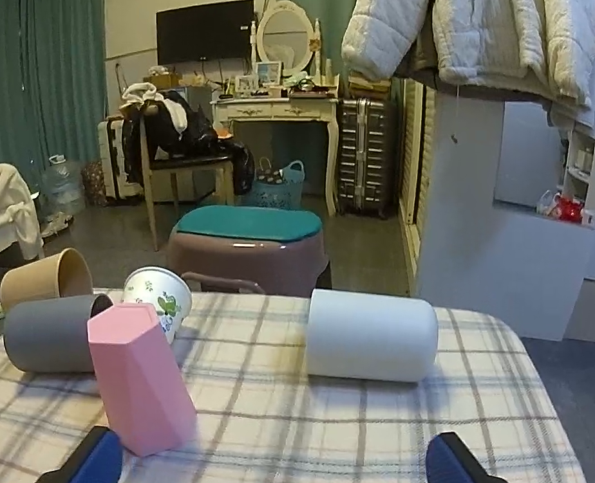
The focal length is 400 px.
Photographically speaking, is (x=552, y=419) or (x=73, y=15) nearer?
(x=552, y=419)

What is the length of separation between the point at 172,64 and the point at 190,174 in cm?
90.7

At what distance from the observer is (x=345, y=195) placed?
239.2 cm

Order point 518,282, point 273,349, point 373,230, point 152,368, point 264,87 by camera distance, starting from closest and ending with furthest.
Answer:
point 152,368
point 273,349
point 518,282
point 373,230
point 264,87

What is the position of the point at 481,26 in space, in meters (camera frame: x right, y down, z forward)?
(0.462, -0.569, 0.826)

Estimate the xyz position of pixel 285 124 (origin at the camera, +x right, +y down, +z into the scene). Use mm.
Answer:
(-68, -750, 2452)

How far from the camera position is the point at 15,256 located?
5.316 feet

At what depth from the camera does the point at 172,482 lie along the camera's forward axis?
216 millimetres

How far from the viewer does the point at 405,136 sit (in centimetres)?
220.1

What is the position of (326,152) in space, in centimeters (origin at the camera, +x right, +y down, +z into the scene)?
(18.3, -56.1, 242.9)

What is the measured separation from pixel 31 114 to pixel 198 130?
2449 millimetres

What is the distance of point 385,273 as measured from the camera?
5.635ft

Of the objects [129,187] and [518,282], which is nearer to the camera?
[518,282]

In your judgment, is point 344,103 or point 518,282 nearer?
point 518,282

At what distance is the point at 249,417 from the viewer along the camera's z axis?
0.278m

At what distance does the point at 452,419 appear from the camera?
273mm

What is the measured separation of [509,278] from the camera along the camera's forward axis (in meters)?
1.171

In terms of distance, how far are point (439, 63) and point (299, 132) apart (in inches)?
66.09

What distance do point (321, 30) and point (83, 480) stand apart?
2.756 meters

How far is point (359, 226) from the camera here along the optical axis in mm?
2278

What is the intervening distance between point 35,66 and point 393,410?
13.279 feet

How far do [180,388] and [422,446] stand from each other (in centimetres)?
17.9

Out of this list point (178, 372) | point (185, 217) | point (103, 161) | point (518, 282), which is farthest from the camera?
point (103, 161)
